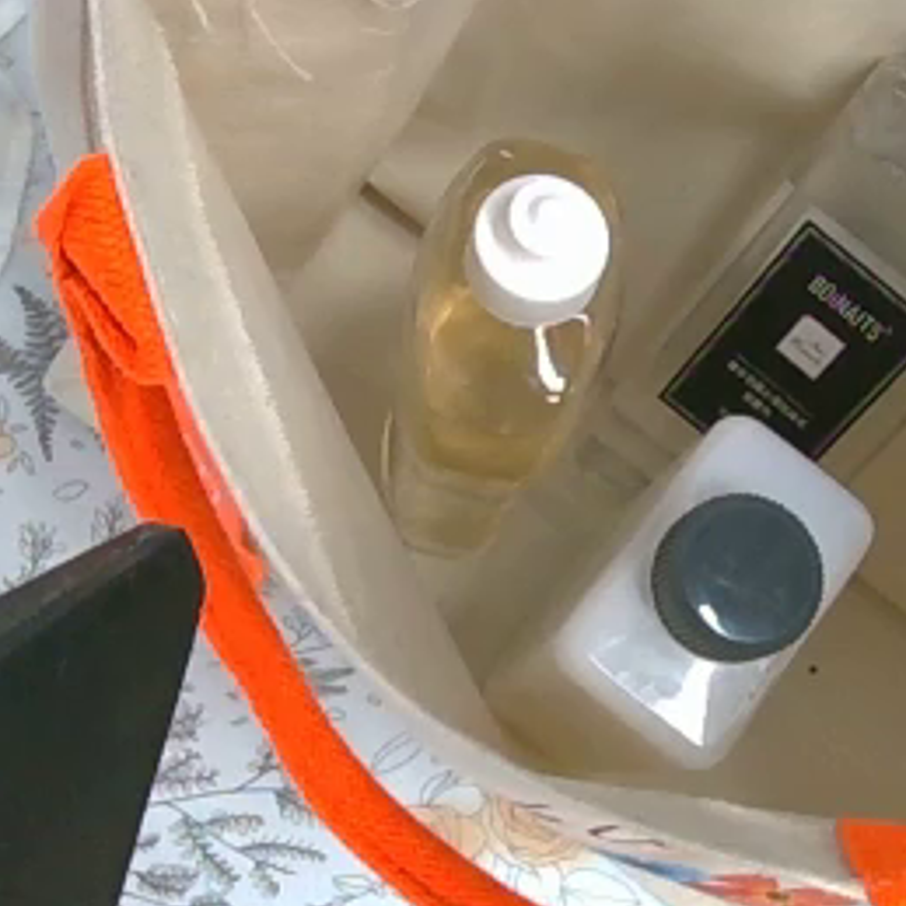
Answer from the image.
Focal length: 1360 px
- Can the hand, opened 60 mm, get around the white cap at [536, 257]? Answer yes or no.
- yes
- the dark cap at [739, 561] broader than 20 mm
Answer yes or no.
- yes
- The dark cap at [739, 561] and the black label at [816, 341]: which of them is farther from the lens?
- the black label
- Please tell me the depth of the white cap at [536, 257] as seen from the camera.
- 293 mm
